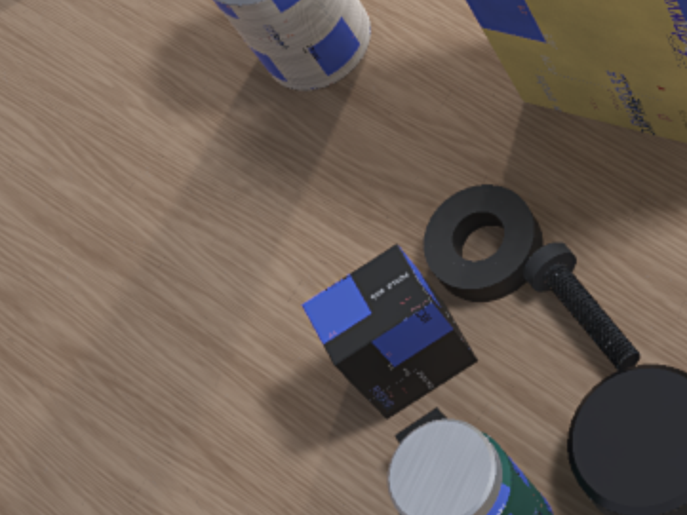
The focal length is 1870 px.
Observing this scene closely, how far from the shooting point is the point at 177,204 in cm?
119.6

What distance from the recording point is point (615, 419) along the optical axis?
0.984 metres

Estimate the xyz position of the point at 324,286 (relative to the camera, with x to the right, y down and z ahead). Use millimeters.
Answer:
(-11, 17, 1129)

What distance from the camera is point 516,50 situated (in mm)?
1068

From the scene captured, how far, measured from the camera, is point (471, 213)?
109.0 centimetres

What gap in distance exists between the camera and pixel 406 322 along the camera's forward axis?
1.003 meters

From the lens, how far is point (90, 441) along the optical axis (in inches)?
44.98

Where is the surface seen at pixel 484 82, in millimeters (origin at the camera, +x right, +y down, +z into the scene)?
(87, -108, 1150)

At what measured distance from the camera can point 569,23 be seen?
1.004m

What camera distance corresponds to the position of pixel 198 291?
1.161m

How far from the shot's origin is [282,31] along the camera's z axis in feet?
3.712
